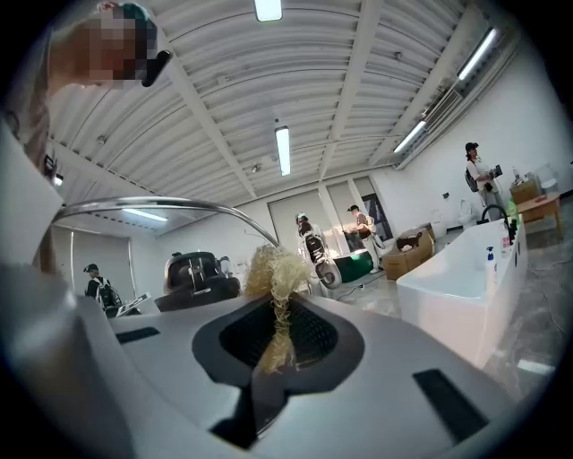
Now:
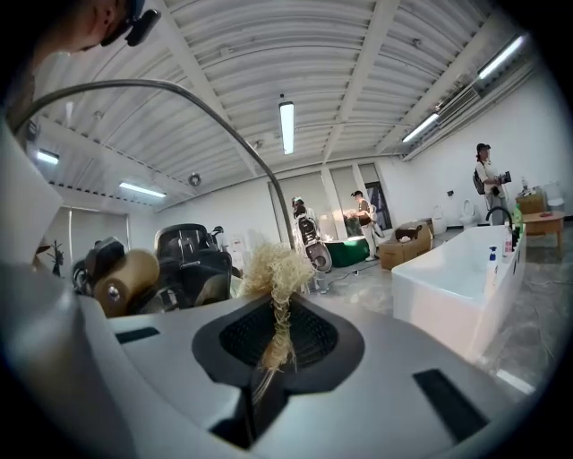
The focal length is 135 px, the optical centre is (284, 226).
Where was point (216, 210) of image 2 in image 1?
[217, 233]
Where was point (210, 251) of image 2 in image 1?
[219, 278]
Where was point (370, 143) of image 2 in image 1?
[363, 158]
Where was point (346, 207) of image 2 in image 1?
[345, 222]
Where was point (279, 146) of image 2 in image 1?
[277, 168]
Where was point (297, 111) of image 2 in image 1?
[292, 134]
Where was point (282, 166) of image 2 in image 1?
[280, 186]
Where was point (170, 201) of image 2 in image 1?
[172, 225]
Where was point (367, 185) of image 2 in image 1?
[364, 197]
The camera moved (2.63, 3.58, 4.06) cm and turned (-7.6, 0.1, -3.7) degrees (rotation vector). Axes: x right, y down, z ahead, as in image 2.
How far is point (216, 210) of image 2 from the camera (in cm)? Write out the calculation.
Match in image 1: (217, 233)
Lens distortion: small
Corrected for the turn = (217, 233) rotated by (7.6, -0.1, 3.7) degrees = (217, 211)
Shift in x = 217 − 216 = 1 px, too small to triangulate
Depth ≈ 362.1 cm
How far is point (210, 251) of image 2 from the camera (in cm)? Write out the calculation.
Match in image 1: (219, 278)
Lens distortion: small
Corrected for the turn = (219, 278) rotated by (7.6, -0.1, 3.7) degrees = (219, 254)
Shift in x = 219 − 210 = 9 px, too small to triangulate
Depth ≈ 71.0 cm
